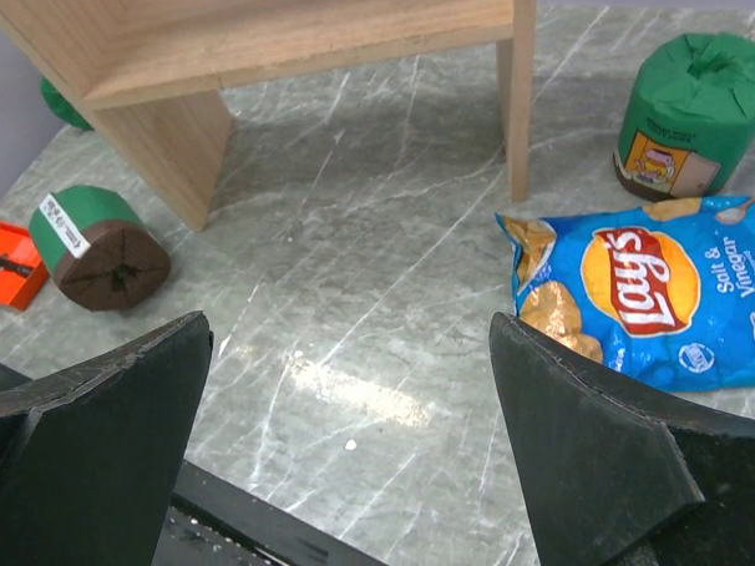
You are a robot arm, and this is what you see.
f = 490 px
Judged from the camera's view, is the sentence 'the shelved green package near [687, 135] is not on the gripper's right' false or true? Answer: false
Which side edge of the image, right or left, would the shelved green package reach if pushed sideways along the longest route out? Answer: left
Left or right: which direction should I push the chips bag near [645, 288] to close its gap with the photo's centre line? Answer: left
